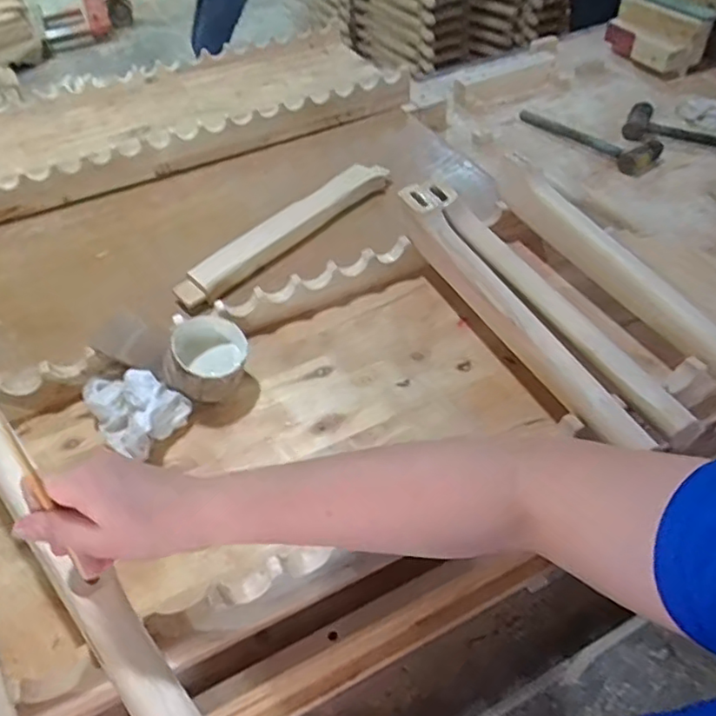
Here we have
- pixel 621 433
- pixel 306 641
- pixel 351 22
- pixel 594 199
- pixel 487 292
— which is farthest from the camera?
pixel 351 22

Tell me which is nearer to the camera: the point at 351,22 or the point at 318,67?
the point at 318,67

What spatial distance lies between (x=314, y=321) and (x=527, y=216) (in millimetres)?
302

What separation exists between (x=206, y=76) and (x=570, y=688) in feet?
4.885

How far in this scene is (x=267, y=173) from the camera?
103.2cm

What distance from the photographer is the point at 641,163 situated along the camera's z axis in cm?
117.3

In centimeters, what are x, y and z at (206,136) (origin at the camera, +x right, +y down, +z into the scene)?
(-26.1, -38.1, 102.4)

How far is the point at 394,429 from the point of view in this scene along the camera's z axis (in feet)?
2.008

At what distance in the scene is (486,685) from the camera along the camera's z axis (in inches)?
24.50

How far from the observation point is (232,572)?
1.685ft

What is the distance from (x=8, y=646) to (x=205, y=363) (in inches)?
12.10

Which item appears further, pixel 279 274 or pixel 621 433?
pixel 279 274

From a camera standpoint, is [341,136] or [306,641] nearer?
[306,641]

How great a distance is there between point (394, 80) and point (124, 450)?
0.823m

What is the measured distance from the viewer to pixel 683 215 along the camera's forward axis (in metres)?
1.108

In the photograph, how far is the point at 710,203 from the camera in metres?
1.095

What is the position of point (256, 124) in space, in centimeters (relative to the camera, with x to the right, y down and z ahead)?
(-17.8, -41.0, 104.3)

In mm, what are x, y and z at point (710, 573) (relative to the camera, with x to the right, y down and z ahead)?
(143, 88, 242)

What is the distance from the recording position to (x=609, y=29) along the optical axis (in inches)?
57.92

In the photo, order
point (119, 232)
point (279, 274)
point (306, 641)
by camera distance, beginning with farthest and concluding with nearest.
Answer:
point (119, 232) → point (279, 274) → point (306, 641)

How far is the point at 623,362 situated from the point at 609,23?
1288mm

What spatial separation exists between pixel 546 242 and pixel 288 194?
1.504 feet

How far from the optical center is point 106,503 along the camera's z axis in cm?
36.9
